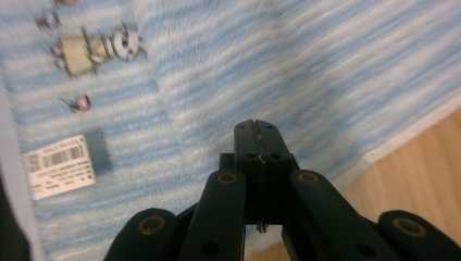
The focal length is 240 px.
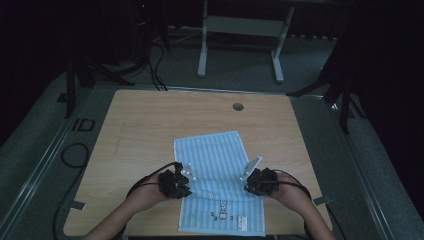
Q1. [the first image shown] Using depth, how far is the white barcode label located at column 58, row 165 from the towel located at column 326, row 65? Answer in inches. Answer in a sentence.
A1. They're about 6.5 inches apart.

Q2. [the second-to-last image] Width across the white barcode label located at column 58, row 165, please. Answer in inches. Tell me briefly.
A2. Looks like 1.4 inches.

